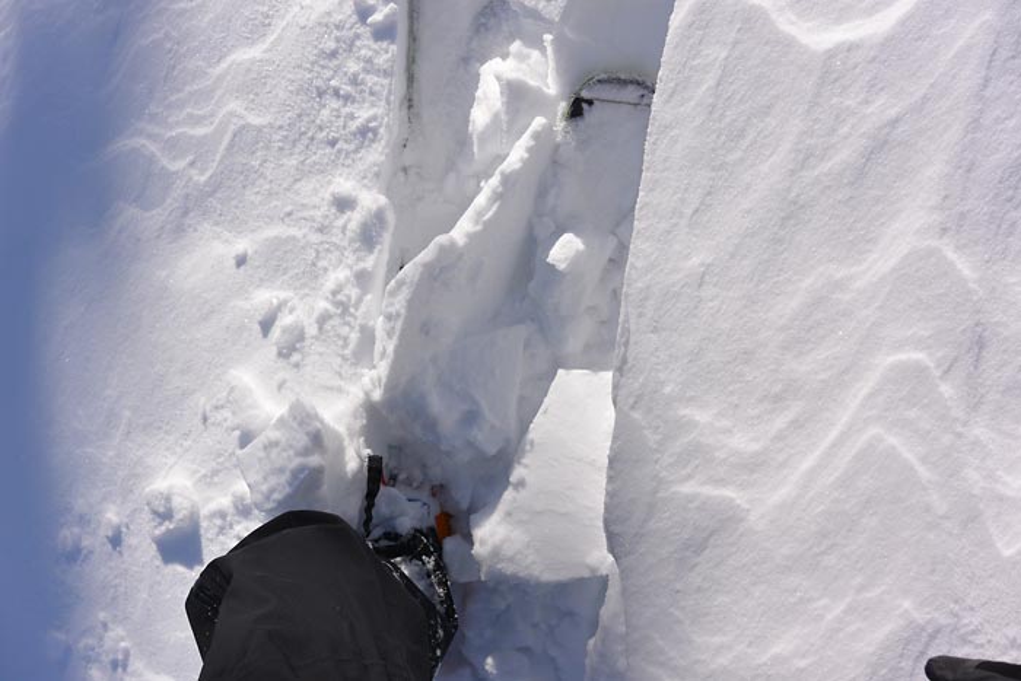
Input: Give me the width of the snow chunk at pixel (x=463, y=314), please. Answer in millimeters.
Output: I'd estimate 196 mm.
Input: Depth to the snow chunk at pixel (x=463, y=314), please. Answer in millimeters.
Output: Somewhere near 1725 mm.
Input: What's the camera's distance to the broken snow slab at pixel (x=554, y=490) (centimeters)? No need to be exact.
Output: The broken snow slab at pixel (x=554, y=490) sits about 170 cm away.
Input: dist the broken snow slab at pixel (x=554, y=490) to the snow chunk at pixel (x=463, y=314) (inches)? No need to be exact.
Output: I'd say 11 in.
